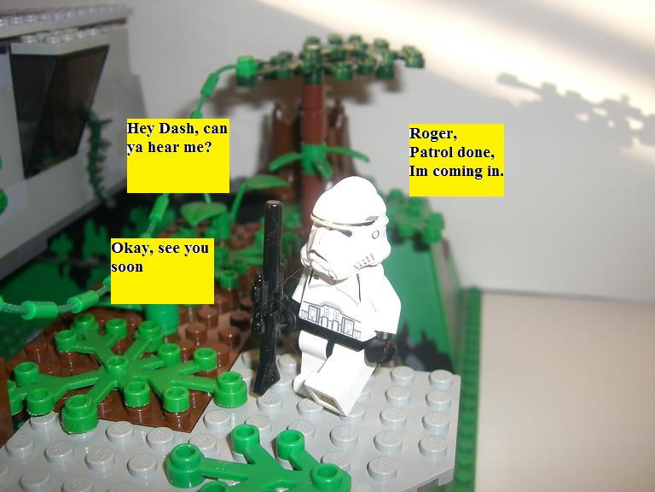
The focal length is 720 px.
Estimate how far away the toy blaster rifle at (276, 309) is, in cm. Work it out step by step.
Edge pixels: (274, 200), (272, 385)
Actual size ≈ 3.5 cm
Size in pixels = √((274 - 272)² + (385 - 200)²) = 185 px
Distance = focal length · actual size / size in pixels = 720 · 3.5 / 185 = 13.6 cm
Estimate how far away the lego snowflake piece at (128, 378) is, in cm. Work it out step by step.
Edge pixels: (10, 410), (242, 377)
Actual size ≈ 4.7 cm
Size in pixels = √((242 - 10)² + (410 - 377)²) = 234 px
Distance = focal length · actual size / size in pixels = 720 · 4.7 / 234 = 14.5 cm
